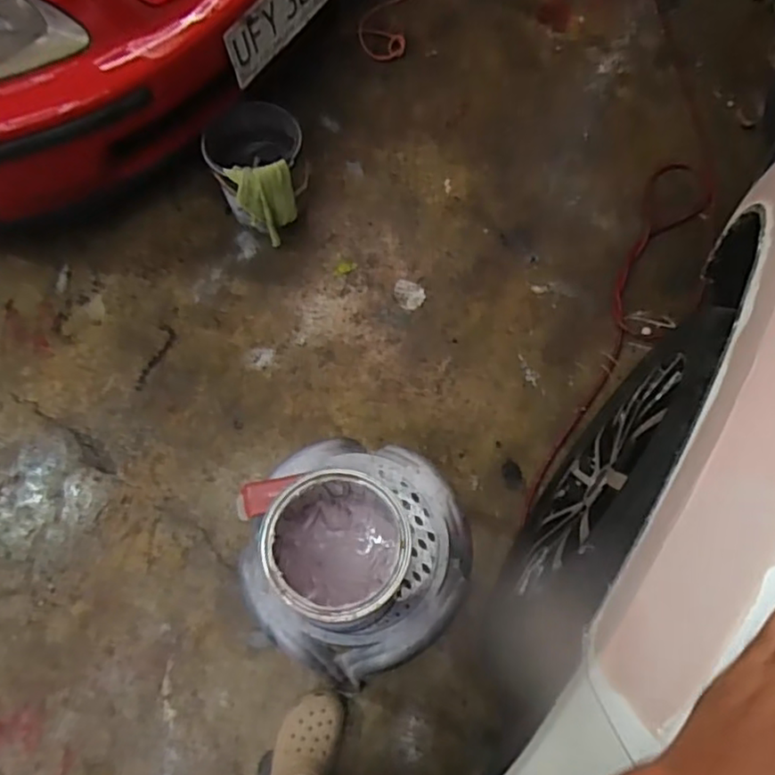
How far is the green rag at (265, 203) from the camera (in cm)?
146.4
